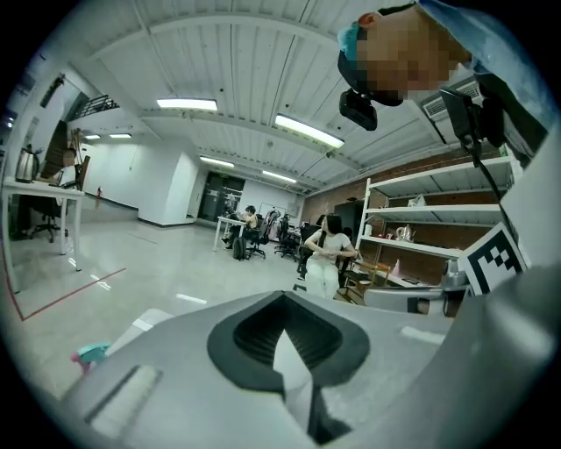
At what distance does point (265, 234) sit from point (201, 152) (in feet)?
11.88

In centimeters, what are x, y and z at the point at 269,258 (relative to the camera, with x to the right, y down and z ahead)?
(-33.9, 80.2, 326.0)

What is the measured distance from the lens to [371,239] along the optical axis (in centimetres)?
163.7

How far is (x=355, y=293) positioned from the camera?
1.65 meters

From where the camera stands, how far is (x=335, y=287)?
4.445 ft

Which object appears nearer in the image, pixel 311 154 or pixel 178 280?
pixel 178 280

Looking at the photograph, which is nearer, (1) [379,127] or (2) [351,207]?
(1) [379,127]

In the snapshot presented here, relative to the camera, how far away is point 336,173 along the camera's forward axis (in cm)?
372.6

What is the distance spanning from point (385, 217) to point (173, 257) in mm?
3406

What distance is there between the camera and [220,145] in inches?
133.83

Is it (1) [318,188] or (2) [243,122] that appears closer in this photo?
(2) [243,122]

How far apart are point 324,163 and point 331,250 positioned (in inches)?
109.94

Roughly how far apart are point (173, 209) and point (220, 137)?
8.235 ft

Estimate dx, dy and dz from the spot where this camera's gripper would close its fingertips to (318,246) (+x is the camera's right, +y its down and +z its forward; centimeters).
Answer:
(40.8, 18.7, 140.2)

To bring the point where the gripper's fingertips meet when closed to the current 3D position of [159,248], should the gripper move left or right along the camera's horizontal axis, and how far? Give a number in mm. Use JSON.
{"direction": "left", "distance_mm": 2078}

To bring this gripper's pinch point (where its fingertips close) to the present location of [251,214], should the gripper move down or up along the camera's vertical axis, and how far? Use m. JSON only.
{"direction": "up", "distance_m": 0.320}

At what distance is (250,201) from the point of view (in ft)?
15.39

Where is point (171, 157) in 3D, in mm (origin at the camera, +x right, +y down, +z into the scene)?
(-3200, -1981, 2882)

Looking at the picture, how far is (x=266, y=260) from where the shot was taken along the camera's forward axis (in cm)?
297.7

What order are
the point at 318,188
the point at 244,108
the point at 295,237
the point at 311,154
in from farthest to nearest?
the point at 318,188 → the point at 295,237 → the point at 311,154 → the point at 244,108

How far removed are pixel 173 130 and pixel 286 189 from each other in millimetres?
4179

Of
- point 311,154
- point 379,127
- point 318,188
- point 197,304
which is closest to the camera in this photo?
point 197,304

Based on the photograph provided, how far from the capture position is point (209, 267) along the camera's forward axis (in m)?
1.80

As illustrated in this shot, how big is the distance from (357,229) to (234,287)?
2.31 metres

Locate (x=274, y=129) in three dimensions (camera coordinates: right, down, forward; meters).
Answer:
(-0.169, -1.993, 2.363)

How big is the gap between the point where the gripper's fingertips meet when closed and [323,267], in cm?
149.8

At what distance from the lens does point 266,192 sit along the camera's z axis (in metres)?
4.81
